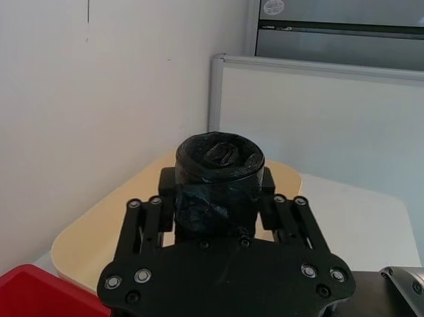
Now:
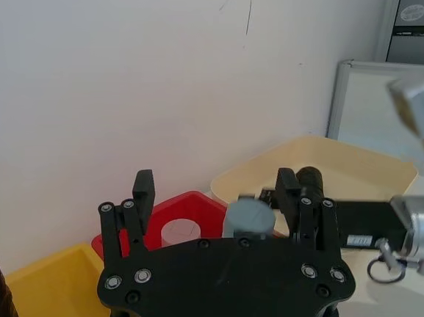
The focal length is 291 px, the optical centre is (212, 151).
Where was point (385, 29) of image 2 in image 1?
[251, 22]
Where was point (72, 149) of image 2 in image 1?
out of view
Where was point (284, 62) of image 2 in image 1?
[149, 57]
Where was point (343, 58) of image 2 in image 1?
[215, 52]
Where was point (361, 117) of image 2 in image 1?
[239, 114]
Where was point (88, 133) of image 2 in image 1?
out of view
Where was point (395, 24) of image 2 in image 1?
[260, 17]
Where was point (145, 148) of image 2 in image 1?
out of view
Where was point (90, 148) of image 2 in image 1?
out of view
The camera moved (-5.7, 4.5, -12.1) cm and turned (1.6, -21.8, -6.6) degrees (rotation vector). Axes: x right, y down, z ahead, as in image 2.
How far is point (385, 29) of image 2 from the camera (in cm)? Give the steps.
Same point in image 1: (251, 22)
Lens distortion: small
Without the rotation = (251, 22) rotated by (-1.6, 21.8, 6.6) degrees = (392, 26)
Shift in x = 392 - 385 = 7 px, too small to triangulate
Depth: about 102.2 cm
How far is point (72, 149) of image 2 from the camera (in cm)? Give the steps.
Same point in image 1: out of view, so can't triangulate
Depth: about 39.6 cm
